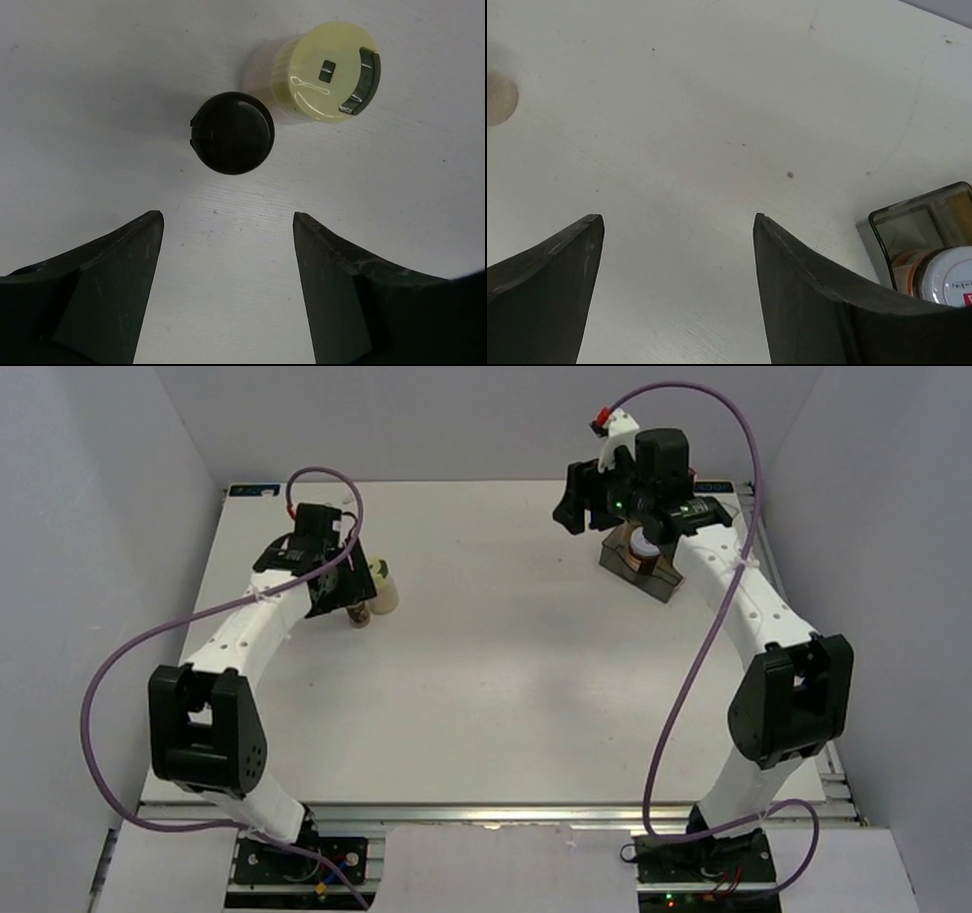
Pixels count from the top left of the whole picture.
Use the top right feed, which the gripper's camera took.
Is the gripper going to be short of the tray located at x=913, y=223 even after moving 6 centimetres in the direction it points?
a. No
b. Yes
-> b.
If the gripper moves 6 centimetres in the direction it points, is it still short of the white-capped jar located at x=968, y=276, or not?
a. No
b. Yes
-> a.
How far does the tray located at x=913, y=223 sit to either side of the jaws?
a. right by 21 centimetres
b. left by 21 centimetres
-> a.
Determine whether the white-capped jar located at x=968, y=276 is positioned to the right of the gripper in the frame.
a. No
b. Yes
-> b.
